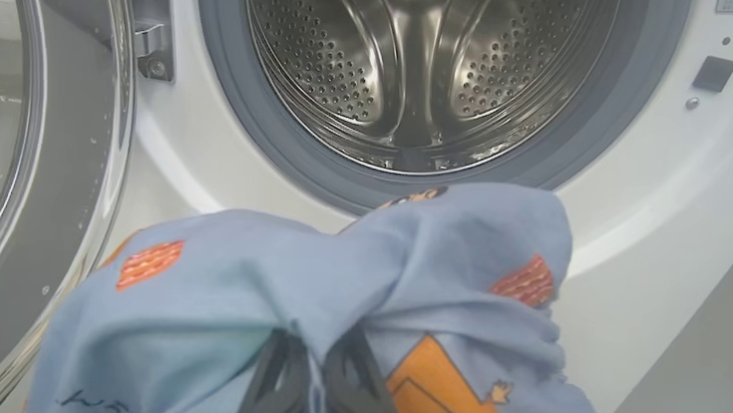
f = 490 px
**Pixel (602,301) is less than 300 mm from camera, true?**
No

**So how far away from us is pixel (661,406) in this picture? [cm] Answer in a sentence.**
Measured from the camera, pixel (661,406) is 68.9 cm away.

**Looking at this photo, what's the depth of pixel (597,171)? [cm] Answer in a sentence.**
The camera is separated from pixel (597,171) by 39.2 cm.

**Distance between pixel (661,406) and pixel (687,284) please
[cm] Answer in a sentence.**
The real-world distance between pixel (661,406) and pixel (687,284) is approximately 36.7 cm.

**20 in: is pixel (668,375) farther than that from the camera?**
Yes

